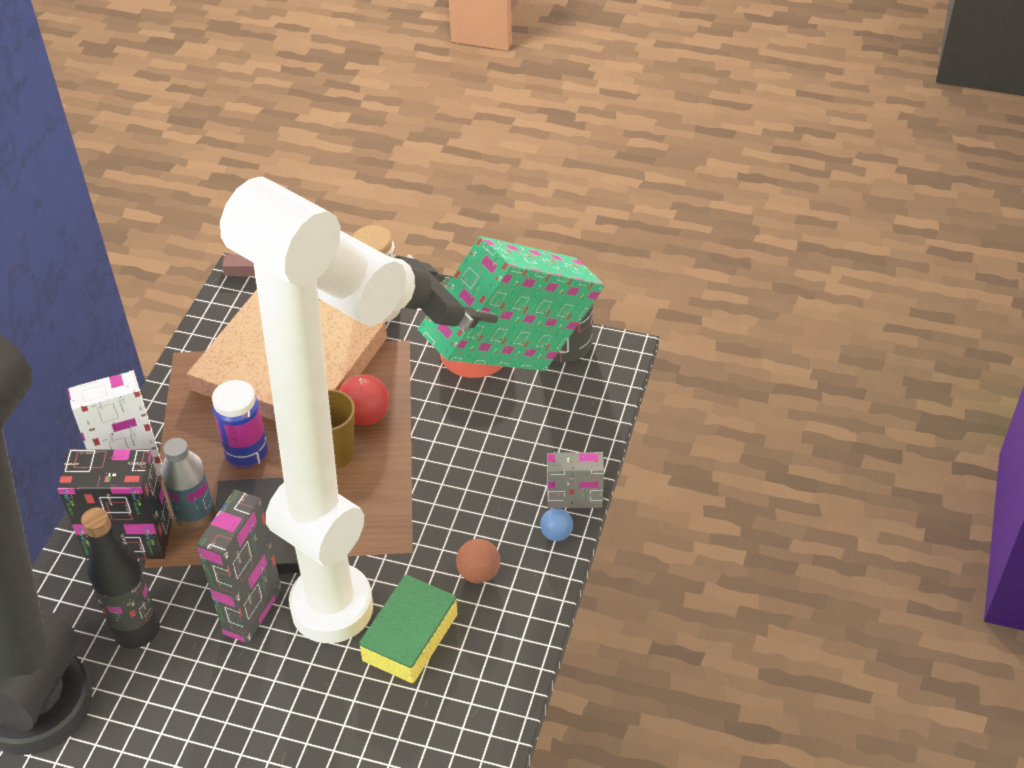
Query: Is the ball at (478, 561) less than 11 feet out from the lens?
Result: Yes.
Query: Is the bottle at (119, 583) less than 10 feet out from the lens?
Result: Yes.
Query: Is the box at (575, 480) less than 9 feet out from the lens?
Result: Yes.
Query: Is pixel (313, 568) less than 4.1 feet out from the lens?
Result: No.
Query: Is pixel (484, 338) less than 2.6 feet out from the lens?
Result: No.
Query: Is pixel (974, 479) less than 5 feet out from the lens?
Result: No.
